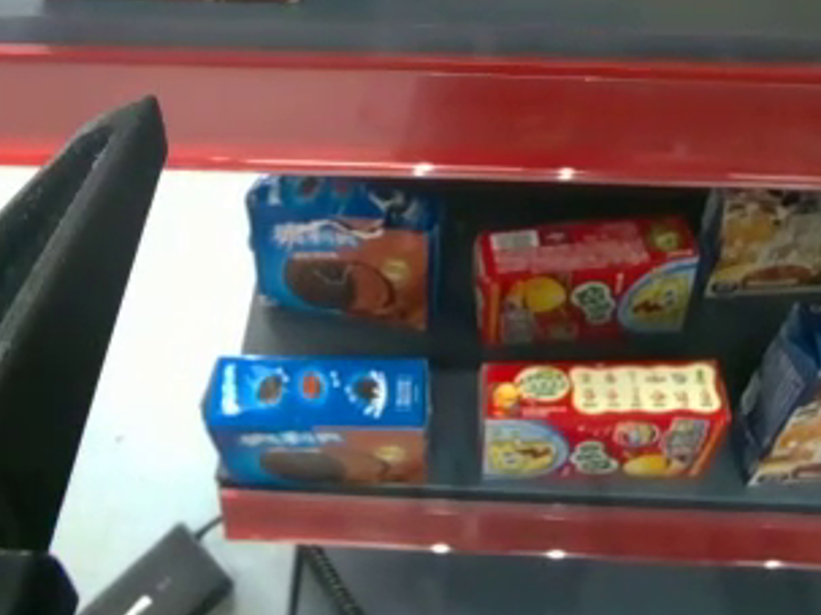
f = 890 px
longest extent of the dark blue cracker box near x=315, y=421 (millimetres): 132
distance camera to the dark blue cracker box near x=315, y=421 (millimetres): 533
